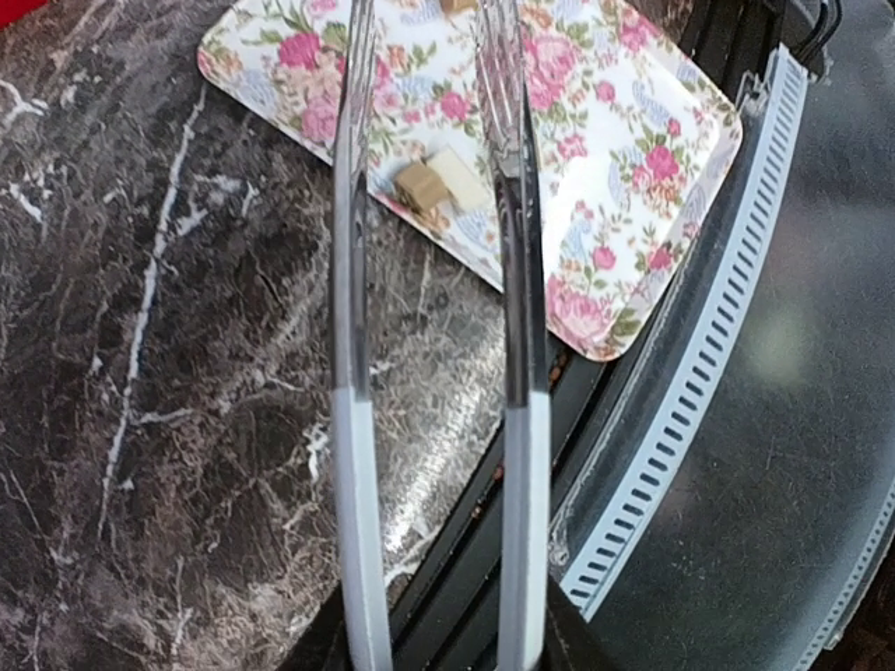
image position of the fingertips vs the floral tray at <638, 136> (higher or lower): lower
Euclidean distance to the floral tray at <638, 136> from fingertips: 28 centimetres
